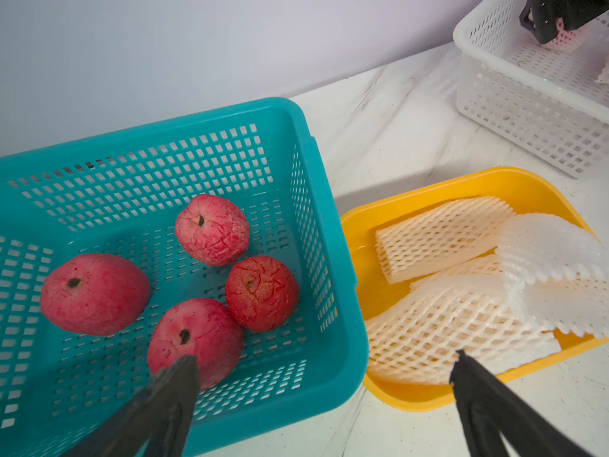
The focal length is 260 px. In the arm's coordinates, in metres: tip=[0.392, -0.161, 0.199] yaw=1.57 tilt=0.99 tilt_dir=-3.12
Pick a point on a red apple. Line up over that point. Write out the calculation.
Red apple: pixel (95, 292)
Where the gripper would land: (335, 375)
Error right in the picture ≈ -0.210 m
Error up in the picture ≈ 0.063 m
Picture right, in the arm's axes = (cos(yaw), sin(yaw)) = (cos(1.57), sin(1.57)) = (0.001, 1.000)
Picture up, in the arm's axes = (-sin(yaw), cos(yaw)) = (-1.000, 0.001)
Move = error right × picture right + error up × picture up = -0.210 × (0.001, 1.000) + 0.063 × (-1.000, 0.001) = (-0.063, -0.210) m
New position = tip + move = (0.392, -0.161) + (-0.063, -0.210) = (0.329, -0.371) m
Distance to move = √((-0.063)² + (-0.210)²) = 0.219 m
Lined up before the move (within 0.02 m)? 0.219 ≥ 0.02, so no
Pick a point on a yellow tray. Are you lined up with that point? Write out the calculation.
Yellow tray: pixel (522, 187)
Where the gripper would land: (335, 375)
Error right in the picture ≈ 0.202 m
Error up in the picture ≈ 0.164 m
Picture right, in the arm's axes = (cos(yaw), sin(yaw)) = (cos(1.57), sin(1.57)) = (0.001, 1.000)
Picture up, in the arm's axes = (-sin(yaw), cos(yaw)) = (-1.000, 0.001)
Move = error right × picture right + error up × picture up = 0.202 × (0.001, 1.000) + 0.164 × (-1.000, 0.001) = (-0.164, 0.202) m
New position = tip + move = (0.392, -0.161) + (-0.164, 0.202) = (0.228, 0.041) m
Distance to move = √((-0.164)² + 0.202²) = 0.260 m
Lined up (within 0.02 m)? 0.260 ≥ 0.02, so no
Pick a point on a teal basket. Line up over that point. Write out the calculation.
Teal basket: pixel (98, 194)
Where the gripper would land: (335, 375)
Error right in the picture ≈ -0.262 m
Error up in the picture ≈ 0.169 m
Picture right, in the arm's axes = (cos(yaw), sin(yaw)) = (cos(1.57), sin(1.57)) = (0.001, 1.000)
Picture up, in the arm's axes = (-sin(yaw), cos(yaw)) = (-1.000, 0.001)
Move = error right × picture right + error up × picture up = -0.262 × (0.001, 1.000) + 0.169 × (-1.000, 0.001) = (-0.169, -0.262) m
New position = tip + move = (0.392, -0.161) + (-0.169, -0.262) = (0.223, -0.423) m
Distance to move = √((-0.169)² + (-0.262)²) = 0.312 m
Lined up before the move (within 0.02 m)? 0.312 ≥ 0.02, so no
